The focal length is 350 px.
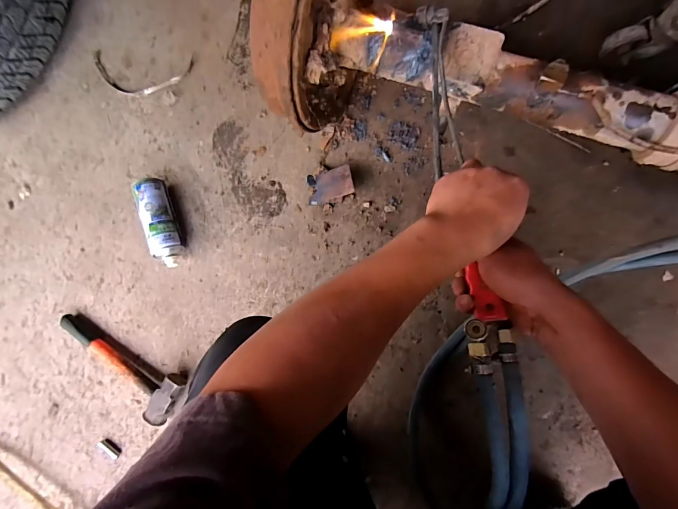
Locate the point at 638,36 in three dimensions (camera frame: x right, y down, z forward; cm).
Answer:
(49.9, -36.3, 57.8)

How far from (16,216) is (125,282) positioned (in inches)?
12.57

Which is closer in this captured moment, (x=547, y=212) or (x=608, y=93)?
(x=608, y=93)

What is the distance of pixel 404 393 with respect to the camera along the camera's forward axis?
647mm

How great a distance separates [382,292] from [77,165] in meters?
0.849

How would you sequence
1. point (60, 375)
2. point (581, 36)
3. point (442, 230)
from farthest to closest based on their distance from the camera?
1. point (60, 375)
2. point (581, 36)
3. point (442, 230)

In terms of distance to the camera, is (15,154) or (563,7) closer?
(563,7)

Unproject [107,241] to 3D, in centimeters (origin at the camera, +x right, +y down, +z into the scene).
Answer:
(-51.4, -3.0, 77.0)

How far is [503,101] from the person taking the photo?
506 mm

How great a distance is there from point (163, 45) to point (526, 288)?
2.956ft

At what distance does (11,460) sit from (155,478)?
0.889 m

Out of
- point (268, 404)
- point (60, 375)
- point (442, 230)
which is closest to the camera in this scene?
point (268, 404)

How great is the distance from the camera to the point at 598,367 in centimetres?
29.7

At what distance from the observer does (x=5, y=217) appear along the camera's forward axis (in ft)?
2.657

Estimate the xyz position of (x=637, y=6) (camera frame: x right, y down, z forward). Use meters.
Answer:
(0.545, -0.453, 0.632)

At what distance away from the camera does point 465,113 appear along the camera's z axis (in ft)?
2.261

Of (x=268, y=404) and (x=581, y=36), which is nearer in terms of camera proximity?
(x=268, y=404)

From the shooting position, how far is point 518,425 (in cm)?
35.0

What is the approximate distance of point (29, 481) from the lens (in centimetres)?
74.9

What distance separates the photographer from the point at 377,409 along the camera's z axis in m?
0.652

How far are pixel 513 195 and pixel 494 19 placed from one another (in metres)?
0.569

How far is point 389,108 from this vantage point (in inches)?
27.94

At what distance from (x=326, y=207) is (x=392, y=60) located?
0.289 m
